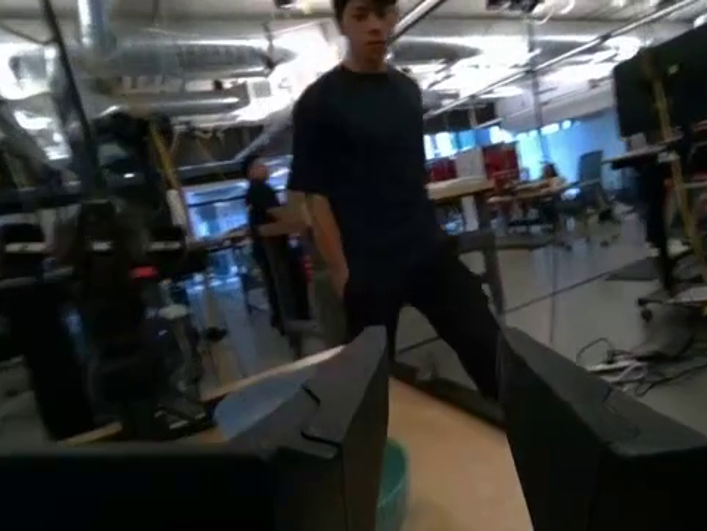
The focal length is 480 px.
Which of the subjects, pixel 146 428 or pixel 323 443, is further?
pixel 146 428

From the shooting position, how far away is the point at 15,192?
4460 mm

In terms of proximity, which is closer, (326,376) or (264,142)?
(326,376)

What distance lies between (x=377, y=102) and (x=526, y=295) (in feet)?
9.45

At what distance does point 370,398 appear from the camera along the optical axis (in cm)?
8.0

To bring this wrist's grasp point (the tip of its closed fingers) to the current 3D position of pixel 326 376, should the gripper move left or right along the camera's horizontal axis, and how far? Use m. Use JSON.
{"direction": "left", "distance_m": 0.024}

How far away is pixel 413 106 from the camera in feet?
4.42

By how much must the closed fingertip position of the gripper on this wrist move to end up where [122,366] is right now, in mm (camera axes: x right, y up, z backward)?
(-326, -117, -559)

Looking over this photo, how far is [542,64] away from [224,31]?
3.10 m

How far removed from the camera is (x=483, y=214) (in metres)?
3.15

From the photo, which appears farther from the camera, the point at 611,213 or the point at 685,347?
the point at 611,213

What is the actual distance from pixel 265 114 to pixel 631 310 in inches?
161.74

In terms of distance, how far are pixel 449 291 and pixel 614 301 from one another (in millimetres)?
2229

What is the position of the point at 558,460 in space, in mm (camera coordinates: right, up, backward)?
(31, -29, -70)

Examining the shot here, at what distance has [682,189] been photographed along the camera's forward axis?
2369 millimetres

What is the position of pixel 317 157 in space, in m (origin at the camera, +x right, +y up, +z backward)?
(-0.095, 0.294, -1.321)

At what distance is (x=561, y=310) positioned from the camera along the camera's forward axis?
3218 millimetres

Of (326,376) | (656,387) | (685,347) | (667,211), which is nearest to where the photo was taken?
(326,376)

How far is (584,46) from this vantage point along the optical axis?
4714mm

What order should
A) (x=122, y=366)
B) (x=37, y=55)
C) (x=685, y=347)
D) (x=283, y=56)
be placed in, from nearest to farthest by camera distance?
(x=122, y=366), (x=685, y=347), (x=37, y=55), (x=283, y=56)

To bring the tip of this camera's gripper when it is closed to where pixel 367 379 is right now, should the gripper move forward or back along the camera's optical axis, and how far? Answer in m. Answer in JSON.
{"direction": "back", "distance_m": 0.029}

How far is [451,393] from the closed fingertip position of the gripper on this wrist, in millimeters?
556

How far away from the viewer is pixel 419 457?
0.52m

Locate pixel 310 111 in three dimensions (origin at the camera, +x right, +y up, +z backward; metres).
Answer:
(-0.113, 0.410, -1.293)

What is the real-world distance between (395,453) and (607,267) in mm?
4207

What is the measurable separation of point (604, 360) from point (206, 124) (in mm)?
4501

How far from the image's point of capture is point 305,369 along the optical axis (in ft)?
2.51
